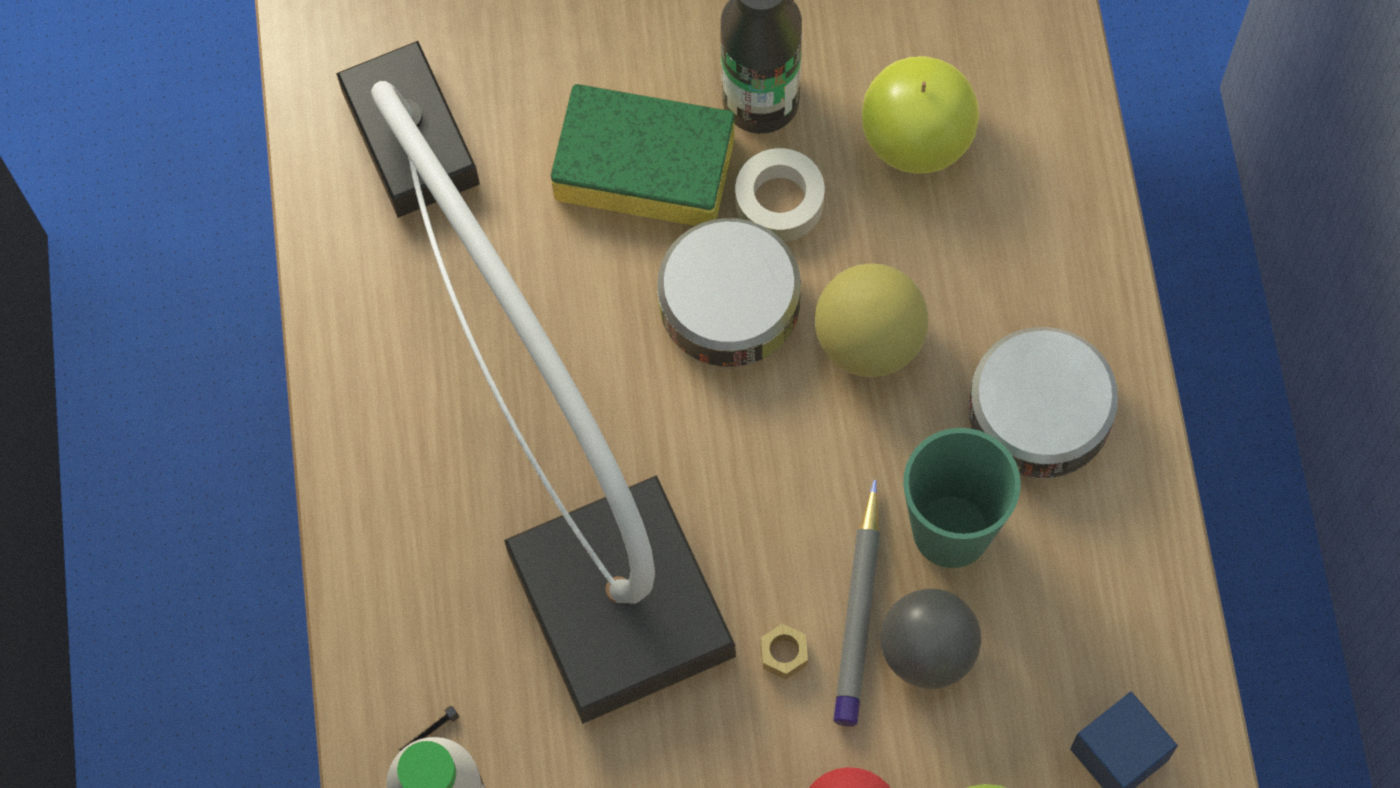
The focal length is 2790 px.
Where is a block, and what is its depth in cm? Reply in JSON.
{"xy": [1123, 745], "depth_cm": 154.0}
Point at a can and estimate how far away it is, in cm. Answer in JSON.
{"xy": [1045, 400], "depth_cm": 161.7}
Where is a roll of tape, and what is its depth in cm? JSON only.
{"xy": [789, 170], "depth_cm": 169.5}
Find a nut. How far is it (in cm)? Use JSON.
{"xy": [791, 637], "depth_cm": 159.5}
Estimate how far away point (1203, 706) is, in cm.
158.8
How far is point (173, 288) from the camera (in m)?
2.374
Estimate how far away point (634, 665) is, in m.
1.571
